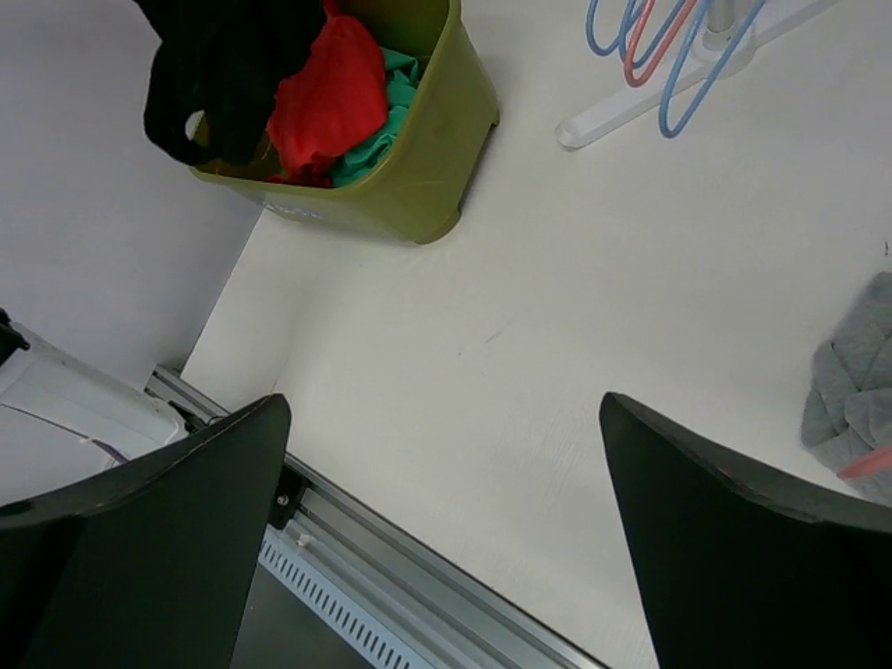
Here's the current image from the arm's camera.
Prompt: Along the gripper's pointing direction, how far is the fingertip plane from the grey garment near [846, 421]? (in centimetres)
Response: 13.2

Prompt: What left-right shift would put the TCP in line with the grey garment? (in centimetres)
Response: 30.5 to the right

